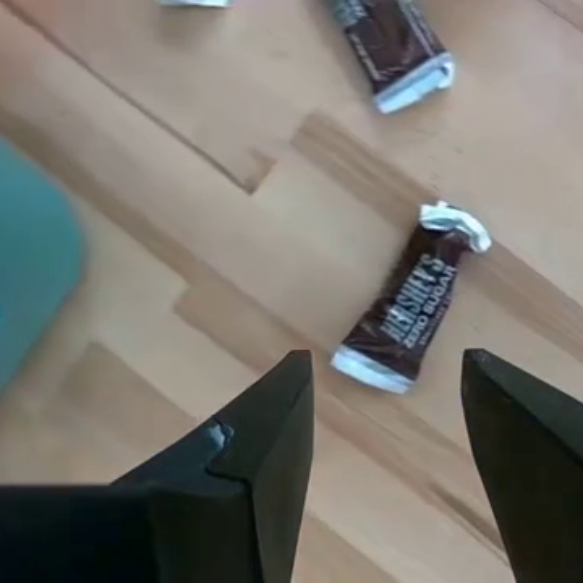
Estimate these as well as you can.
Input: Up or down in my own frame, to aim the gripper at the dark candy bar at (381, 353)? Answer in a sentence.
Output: To aim directly at the dark candy bar at (381, 353), the end effector must shift, in its own frame, down.
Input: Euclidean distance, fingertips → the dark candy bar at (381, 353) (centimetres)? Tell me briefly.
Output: About 8.9 cm from the dark candy bar at (381, 353).
